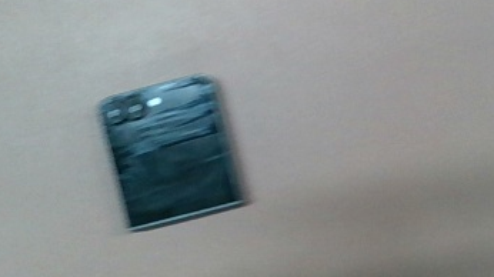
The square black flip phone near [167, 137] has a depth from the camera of 34.8 cm.
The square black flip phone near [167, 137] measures 7.4 cm across.
